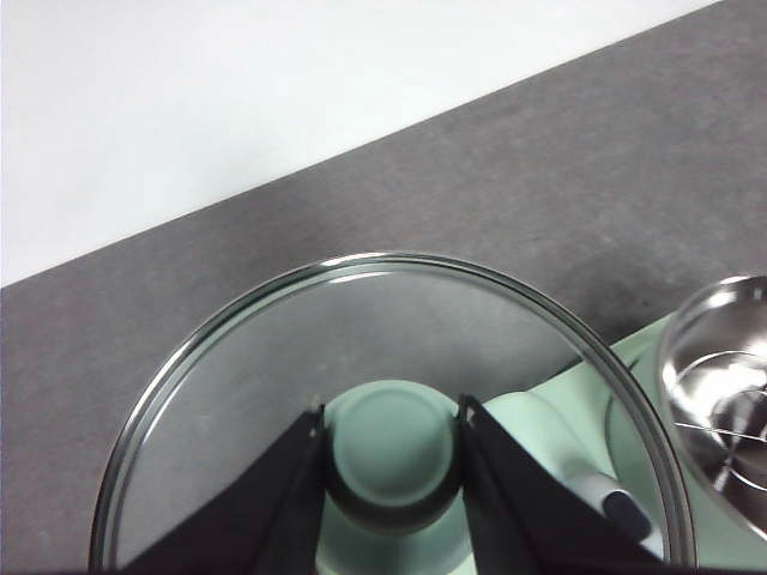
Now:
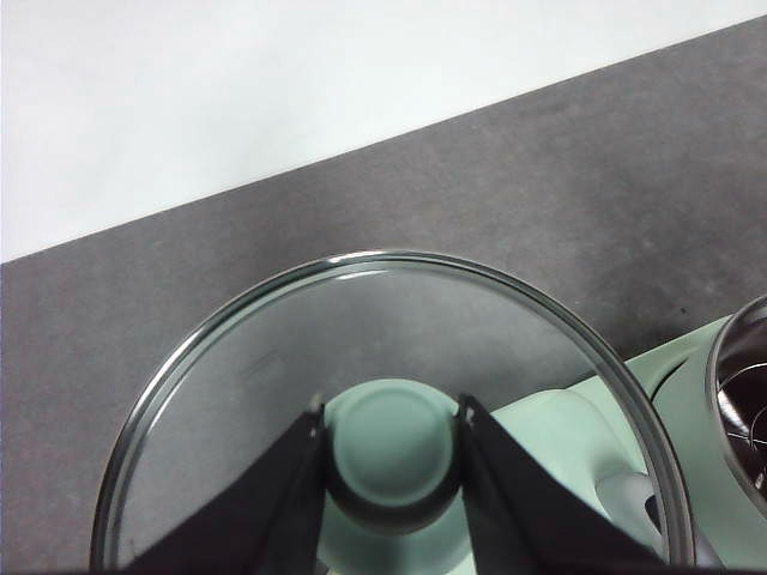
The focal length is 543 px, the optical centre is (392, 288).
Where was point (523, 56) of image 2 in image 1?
[473, 62]
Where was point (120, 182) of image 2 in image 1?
[73, 215]
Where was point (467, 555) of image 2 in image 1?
moved
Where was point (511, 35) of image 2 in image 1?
[458, 42]
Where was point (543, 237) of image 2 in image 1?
[504, 240]
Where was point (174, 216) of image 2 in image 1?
[133, 244]
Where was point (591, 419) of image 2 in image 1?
[552, 421]
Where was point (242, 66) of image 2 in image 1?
[187, 91]
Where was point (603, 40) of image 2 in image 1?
[552, 40]
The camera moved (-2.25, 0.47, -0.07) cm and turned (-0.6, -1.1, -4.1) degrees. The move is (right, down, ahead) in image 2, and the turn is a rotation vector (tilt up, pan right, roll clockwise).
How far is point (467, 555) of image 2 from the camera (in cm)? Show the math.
Match in image 1: it moved, so can't triangulate
Estimated depth: about 12.0 cm
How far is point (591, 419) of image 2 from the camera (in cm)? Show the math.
Match in image 1: (552, 421)
Lens distortion: small
Corrected for the turn = (552, 421) rotated by (0.6, 1.1, 4.1) degrees = (553, 427)
Disparity in x = 553 - 591 = -38 px
Pixels from centre = 553 - 392 = 161 px
Depth = (focal length * move right - pixels from centre * move ahead) / disparity = (543 * (-2.25) - 161 * (-0.07)) / (-38) = (-1221.75 - (-11.27)) / (-38) = -1210.48 / (-38) = 31.9 cm
